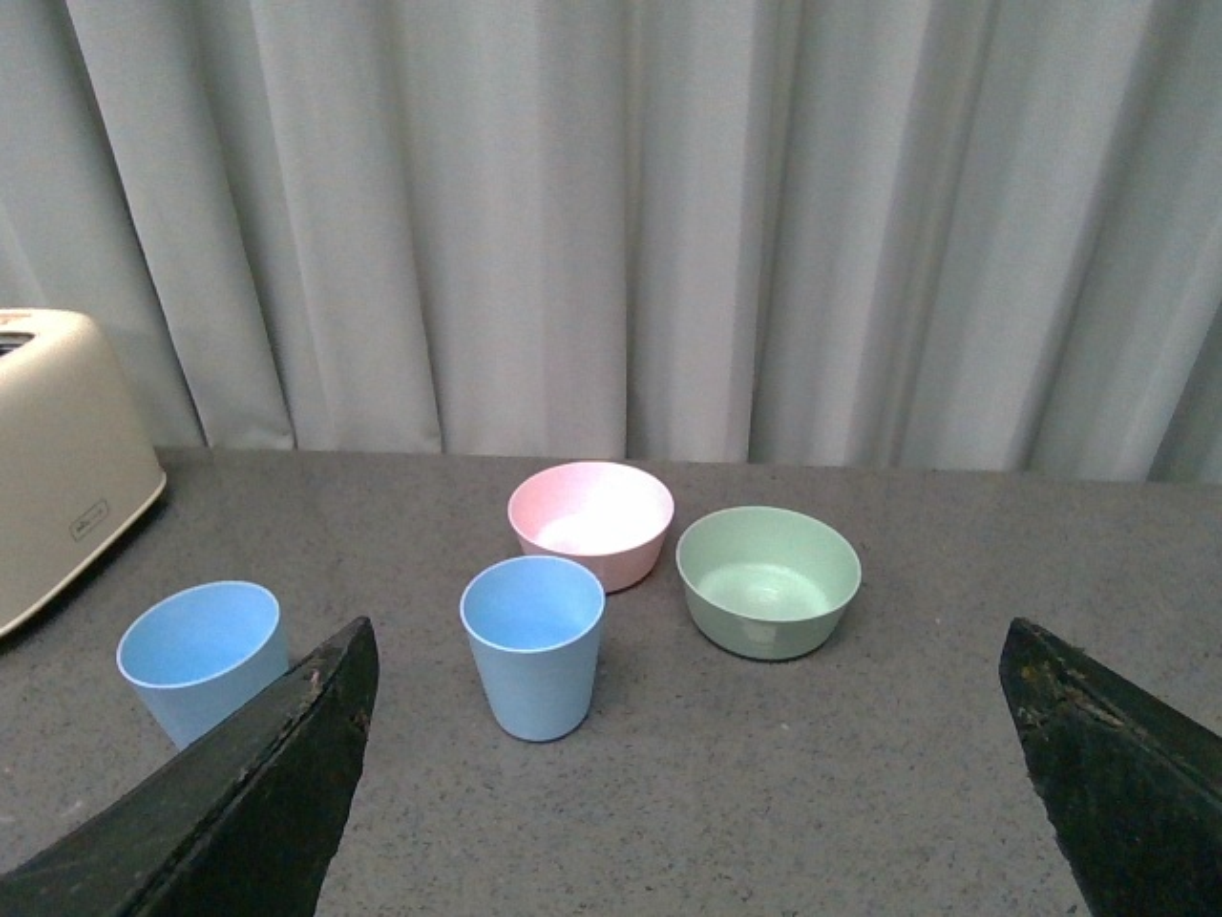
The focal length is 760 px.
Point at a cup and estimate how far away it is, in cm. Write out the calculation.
Pixel: (531, 610)
Edges: (532, 556), (532, 740)
Span in the image = 740 − 556 = 184 px
True span ≈ 10.1 cm
Depth = focal length × true span / span in the image = 760 × 10.1 / 184 = 41.7 cm
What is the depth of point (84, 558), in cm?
54.6
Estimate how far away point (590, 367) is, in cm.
66.0
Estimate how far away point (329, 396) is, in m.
0.68
